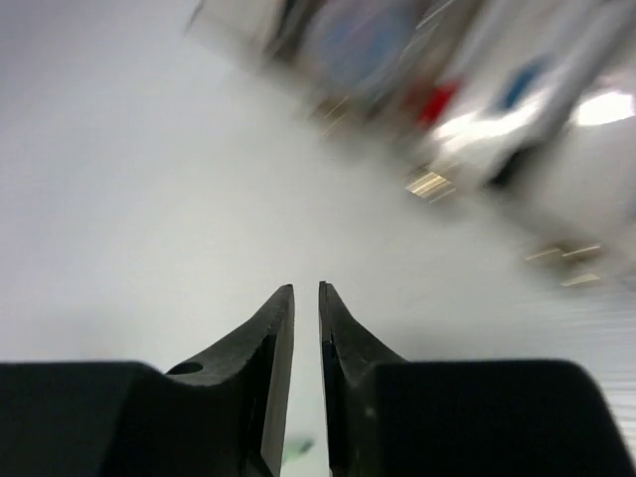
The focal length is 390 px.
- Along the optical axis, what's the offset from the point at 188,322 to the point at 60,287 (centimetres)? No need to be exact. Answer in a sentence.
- The range offset of the point at 60,287 beyond the point at 188,322 is 9 centimeters.
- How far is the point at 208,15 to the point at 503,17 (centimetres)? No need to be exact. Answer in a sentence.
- The direct distance between the point at 208,15 and the point at 503,17 works out to 24 centimeters.
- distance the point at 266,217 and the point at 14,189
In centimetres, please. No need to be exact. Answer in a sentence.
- From the point at 266,217 to the point at 14,189 it is 39 centimeters.
